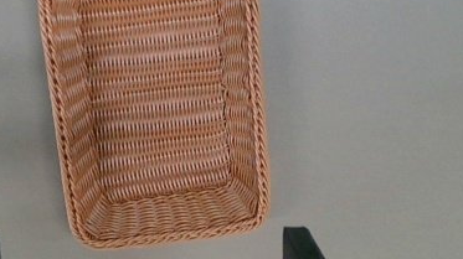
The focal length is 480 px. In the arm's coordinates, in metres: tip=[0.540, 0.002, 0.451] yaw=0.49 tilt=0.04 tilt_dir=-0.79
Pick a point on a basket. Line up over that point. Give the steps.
Basket: pixel (150, 39)
Spot straight below the gripper: (158, 57)
Gap right in the picture ≈ -0.009 m
Gap up in the picture ≈ 0.023 m
Picture right, in the arm's axes = (cos(yaw), sin(yaw)) = (cos(0.49), sin(0.49)) = (0.882, 0.471)
Picture up, in the arm's axes = (-sin(yaw), cos(yaw)) = (-0.471, 0.882)
Move = gap right × picture right + gap up × picture up = -0.009 × (0.882, 0.471) + 0.023 × (-0.471, 0.882) = (-0.019, 0.016) m
Target = tip + move = (0.540, 0.002) + (-0.019, 0.016) = (0.521, 0.018) m
Distance to move = √((-0.019)² + 0.016²) = 0.025 m
Lined up before the move (within 0.02 m)? 0.025 ≥ 0.02, so no
